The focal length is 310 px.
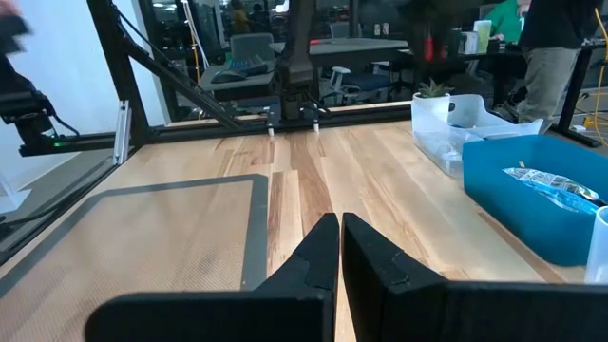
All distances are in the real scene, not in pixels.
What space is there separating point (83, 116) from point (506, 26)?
3692 millimetres

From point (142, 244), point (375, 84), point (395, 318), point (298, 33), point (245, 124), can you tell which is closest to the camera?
point (395, 318)

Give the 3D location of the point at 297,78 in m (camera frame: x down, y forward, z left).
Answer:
(-0.203, 0.671, 0.022)

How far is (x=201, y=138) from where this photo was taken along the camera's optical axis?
2.496ft

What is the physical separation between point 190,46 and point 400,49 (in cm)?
296.4

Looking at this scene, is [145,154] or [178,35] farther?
[178,35]

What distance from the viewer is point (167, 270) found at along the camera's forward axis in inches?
13.36

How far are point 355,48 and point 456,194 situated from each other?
2.825 ft

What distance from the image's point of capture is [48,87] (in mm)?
2472

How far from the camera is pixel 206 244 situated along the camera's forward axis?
37.6cm

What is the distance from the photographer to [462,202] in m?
0.41

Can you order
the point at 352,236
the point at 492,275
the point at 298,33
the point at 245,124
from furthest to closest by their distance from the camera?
1. the point at 245,124
2. the point at 298,33
3. the point at 492,275
4. the point at 352,236

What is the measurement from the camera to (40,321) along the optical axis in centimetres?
27.9

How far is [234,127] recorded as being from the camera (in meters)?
0.76

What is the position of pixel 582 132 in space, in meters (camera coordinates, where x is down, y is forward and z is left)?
(-0.361, 2.805, -2.518)

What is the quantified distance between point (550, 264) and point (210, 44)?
3662 mm

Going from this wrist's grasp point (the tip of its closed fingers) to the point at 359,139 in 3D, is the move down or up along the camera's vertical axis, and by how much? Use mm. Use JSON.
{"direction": "up", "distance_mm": 89}

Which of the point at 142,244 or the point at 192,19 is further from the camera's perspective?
the point at 192,19

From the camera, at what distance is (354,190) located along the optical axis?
46.8cm

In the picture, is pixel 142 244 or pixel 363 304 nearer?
pixel 363 304

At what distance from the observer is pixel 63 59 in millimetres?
2560

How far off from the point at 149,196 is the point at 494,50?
2.68m

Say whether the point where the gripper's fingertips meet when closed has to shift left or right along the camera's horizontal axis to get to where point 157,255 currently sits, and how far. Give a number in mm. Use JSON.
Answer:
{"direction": "left", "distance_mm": 190}

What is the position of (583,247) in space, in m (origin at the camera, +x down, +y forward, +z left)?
(0.067, 0.272, -0.245)

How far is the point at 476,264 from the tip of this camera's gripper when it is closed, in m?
0.26

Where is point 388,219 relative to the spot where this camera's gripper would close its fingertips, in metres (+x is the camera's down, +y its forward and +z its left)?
(0.041, 0.277, -0.089)

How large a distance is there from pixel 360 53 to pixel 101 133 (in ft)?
2.83
